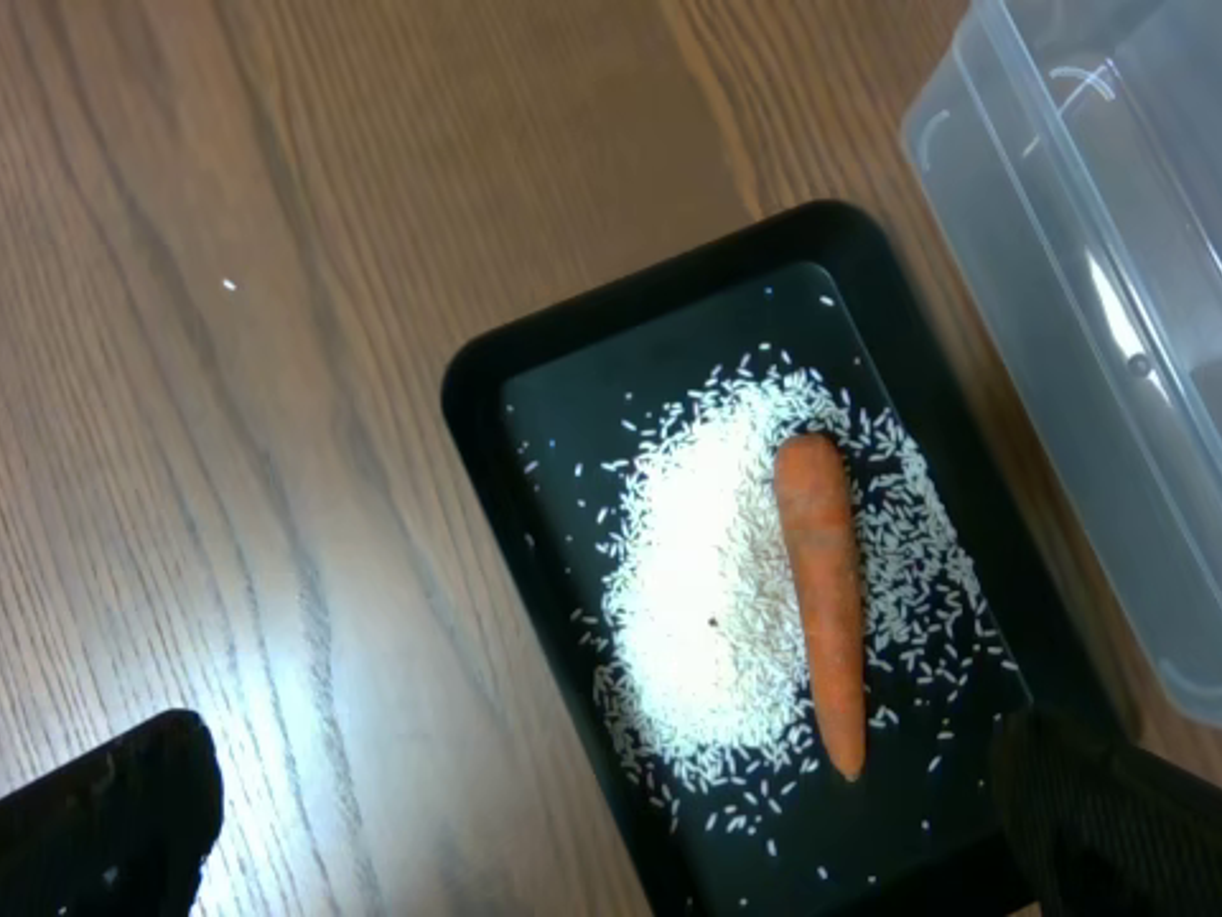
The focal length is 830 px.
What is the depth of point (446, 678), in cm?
33.6
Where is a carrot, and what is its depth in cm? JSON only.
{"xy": [813, 485], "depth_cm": 32.6}
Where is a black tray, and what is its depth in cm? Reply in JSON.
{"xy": [604, 357], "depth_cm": 35.4}
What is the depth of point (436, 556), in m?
0.342
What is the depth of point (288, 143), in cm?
36.3
